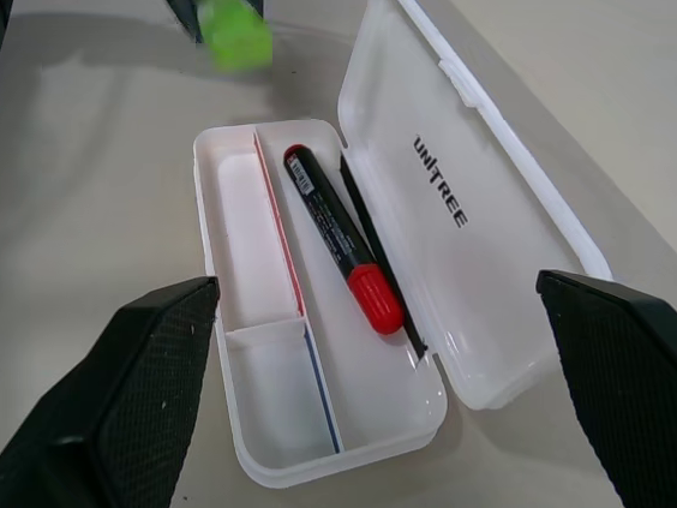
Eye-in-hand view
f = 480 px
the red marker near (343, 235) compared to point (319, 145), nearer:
The red marker near (343, 235).
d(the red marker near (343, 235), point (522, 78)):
25.0 cm.
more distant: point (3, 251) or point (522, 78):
Point (522, 78).
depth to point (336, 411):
20.3 cm.
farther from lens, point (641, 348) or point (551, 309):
Point (551, 309).
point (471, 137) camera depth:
18.4 cm.
